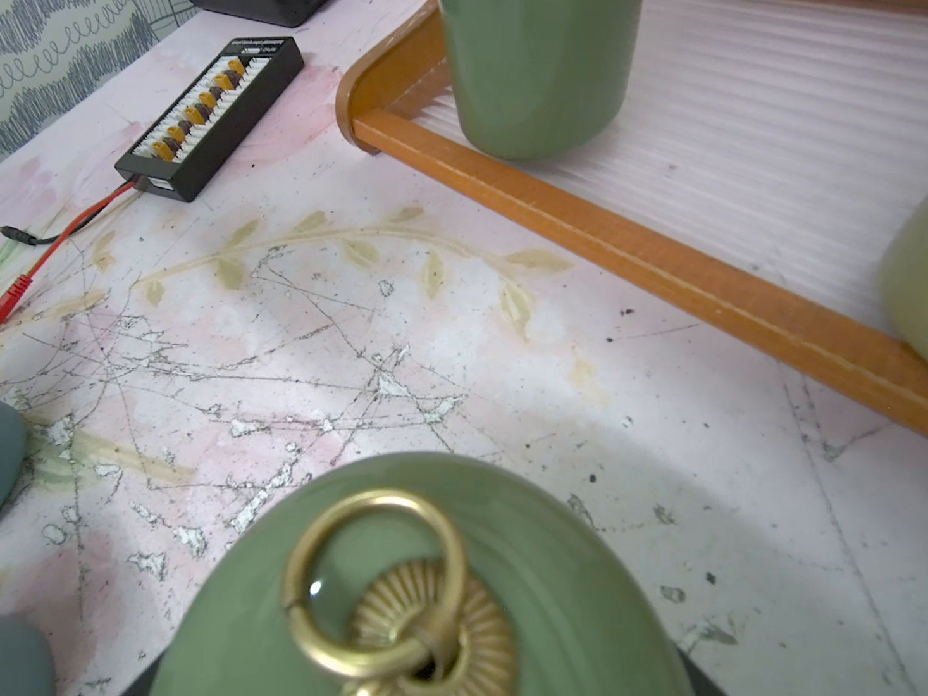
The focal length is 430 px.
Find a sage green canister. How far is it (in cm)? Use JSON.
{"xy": [538, 56], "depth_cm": 14.8}
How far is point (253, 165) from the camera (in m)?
0.28
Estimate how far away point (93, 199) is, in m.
0.32
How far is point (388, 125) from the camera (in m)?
0.22
